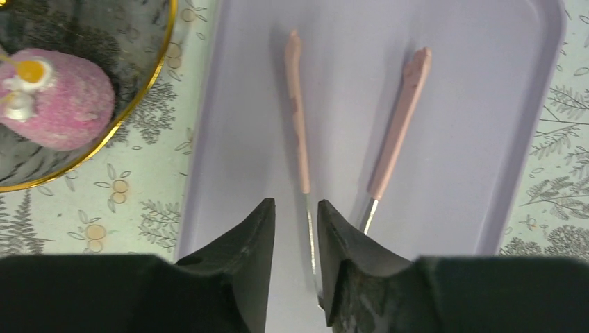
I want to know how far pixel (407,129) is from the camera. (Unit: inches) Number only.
7.6
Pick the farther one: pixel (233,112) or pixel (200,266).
pixel (233,112)
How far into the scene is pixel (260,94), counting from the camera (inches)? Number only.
7.8
